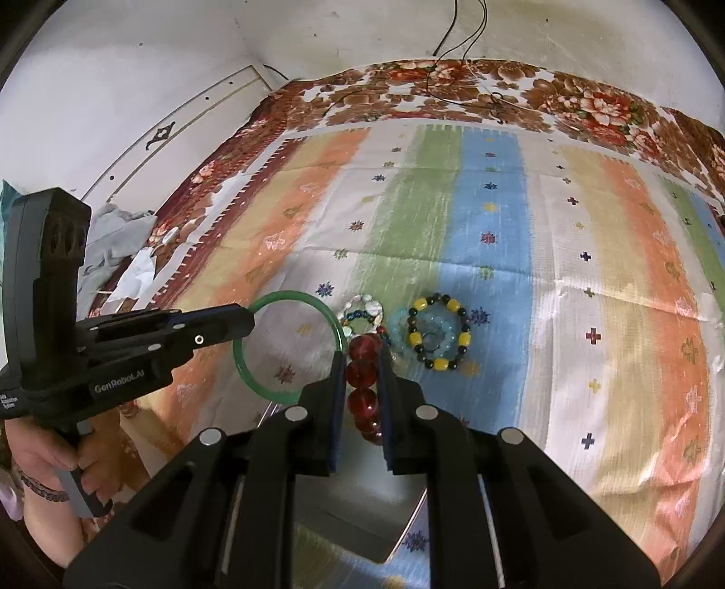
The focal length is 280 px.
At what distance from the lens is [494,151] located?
44.5 centimetres

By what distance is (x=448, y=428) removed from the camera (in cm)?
6.6

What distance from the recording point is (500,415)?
0.710ft

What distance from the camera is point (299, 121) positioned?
2.457 feet

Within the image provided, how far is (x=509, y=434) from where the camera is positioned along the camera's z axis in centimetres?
6.1

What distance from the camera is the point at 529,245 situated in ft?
1.02

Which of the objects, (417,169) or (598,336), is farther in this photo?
(417,169)

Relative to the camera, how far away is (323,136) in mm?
640

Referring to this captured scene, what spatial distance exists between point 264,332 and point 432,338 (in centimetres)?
20.3

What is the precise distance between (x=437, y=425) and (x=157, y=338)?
123mm

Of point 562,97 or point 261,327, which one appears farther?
point 562,97

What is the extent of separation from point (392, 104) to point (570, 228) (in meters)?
0.62

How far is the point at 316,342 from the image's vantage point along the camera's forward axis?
1.032 feet

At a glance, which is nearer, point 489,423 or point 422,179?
point 489,423

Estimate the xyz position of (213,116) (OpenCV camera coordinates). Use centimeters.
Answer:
(-58.9, -69.7, 81.7)

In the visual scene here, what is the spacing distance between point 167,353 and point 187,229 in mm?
579

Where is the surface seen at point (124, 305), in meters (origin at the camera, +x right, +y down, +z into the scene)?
(-0.501, 0.026, 0.426)

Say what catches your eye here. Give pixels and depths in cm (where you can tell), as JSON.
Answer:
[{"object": "red bead bracelet", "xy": [361, 376]}, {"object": "pale blue bead ring", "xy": [431, 330]}, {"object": "metal tray", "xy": [354, 520], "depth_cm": 19.1}]
